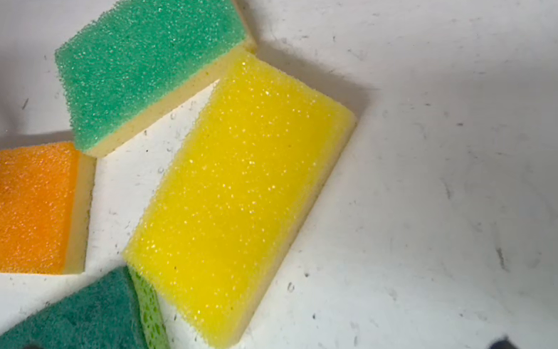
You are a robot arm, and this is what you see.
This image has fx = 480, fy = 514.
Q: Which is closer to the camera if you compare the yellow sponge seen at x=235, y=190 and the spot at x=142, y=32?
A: the yellow sponge seen at x=235, y=190
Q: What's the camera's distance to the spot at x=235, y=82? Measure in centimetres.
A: 23.5 centimetres
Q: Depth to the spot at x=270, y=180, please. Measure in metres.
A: 0.222 metres
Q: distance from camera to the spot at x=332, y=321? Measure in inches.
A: 8.8 inches
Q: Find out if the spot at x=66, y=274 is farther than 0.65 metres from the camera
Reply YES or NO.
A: NO
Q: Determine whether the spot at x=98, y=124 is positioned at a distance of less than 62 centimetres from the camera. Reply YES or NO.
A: YES
